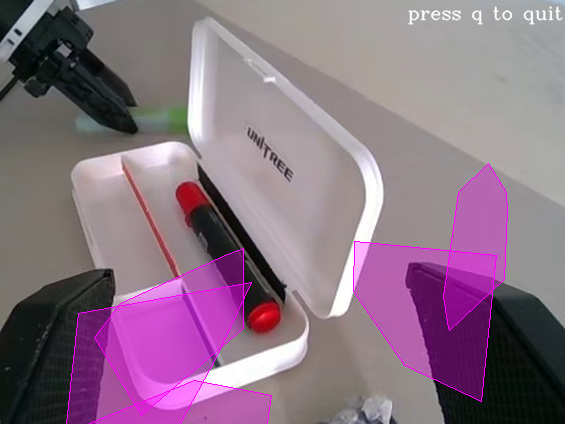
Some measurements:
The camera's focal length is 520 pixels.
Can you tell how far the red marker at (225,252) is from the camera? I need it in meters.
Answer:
About 0.279 m.
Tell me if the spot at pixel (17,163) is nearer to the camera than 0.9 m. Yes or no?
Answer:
yes
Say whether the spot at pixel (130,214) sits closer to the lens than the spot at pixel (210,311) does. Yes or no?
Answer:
no
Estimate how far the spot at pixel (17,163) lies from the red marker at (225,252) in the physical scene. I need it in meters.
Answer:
0.198 m or so.
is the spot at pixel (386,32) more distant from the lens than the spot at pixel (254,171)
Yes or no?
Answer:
yes
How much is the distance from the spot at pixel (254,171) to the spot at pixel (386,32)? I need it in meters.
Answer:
I'd say 0.388 m.
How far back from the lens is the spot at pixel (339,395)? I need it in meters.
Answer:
That's 0.234 m.
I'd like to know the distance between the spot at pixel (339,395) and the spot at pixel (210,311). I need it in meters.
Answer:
Approximately 0.079 m.
